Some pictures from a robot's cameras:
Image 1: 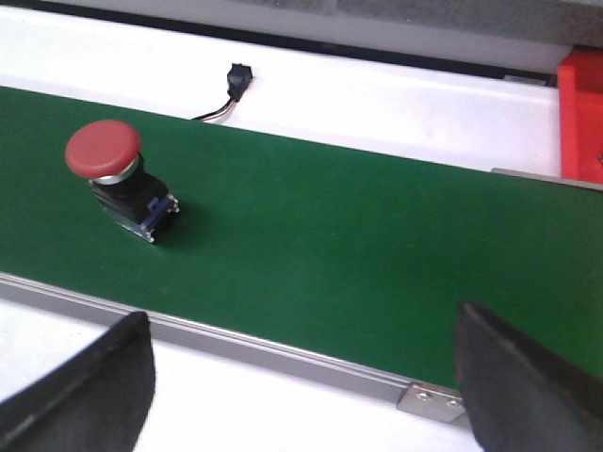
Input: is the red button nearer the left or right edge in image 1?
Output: left
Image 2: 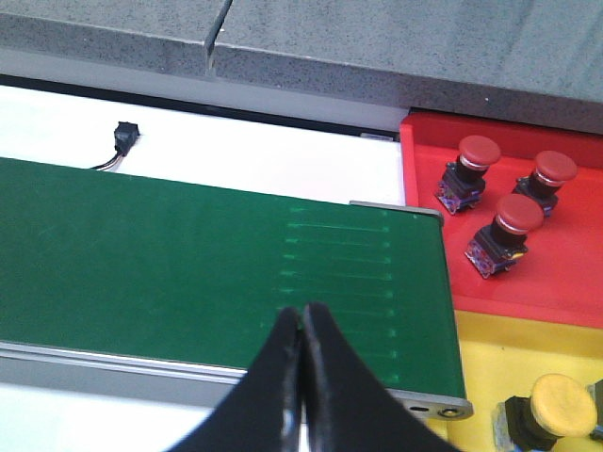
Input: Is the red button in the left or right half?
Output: right
